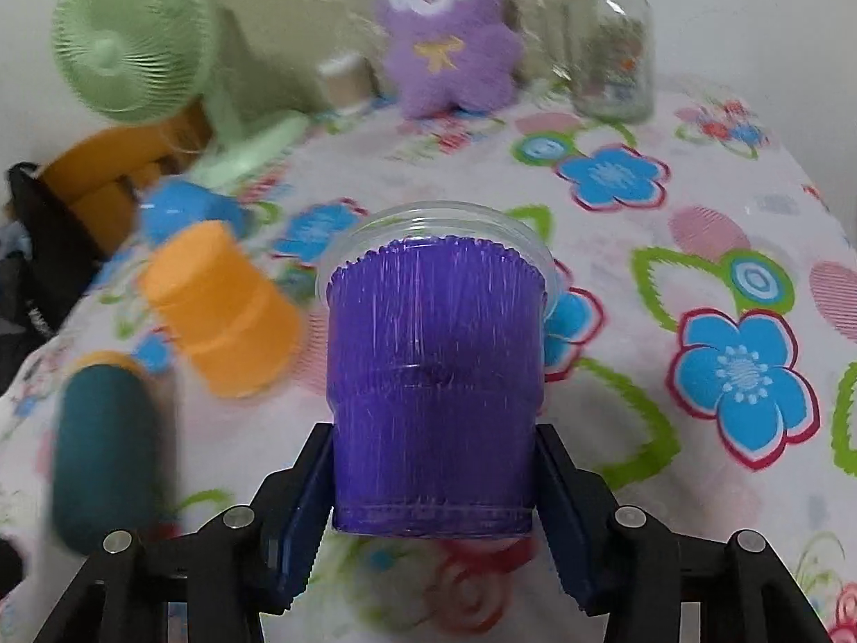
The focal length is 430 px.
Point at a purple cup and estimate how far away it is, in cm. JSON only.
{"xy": [434, 322], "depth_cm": 9.4}
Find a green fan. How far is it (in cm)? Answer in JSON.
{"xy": [137, 34], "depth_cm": 25.7}
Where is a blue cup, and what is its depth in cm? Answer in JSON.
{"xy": [176, 203], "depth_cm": 29.0}
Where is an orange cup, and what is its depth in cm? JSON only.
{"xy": [226, 316], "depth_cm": 18.0}
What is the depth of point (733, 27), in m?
0.307
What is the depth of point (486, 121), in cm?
37.2
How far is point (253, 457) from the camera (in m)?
0.189
